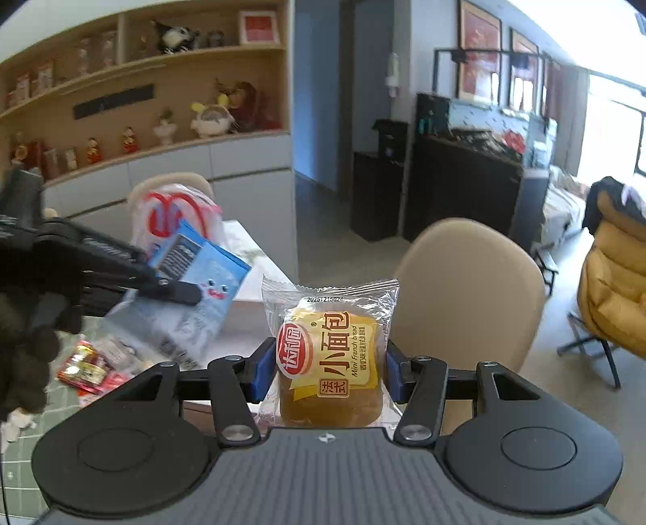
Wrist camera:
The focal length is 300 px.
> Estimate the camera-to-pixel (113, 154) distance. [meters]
1.28 m.
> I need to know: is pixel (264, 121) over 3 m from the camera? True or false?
False.
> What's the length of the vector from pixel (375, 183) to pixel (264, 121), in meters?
1.10 m.
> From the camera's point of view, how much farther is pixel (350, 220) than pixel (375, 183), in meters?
0.42 m.
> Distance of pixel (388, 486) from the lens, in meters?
0.04 m.
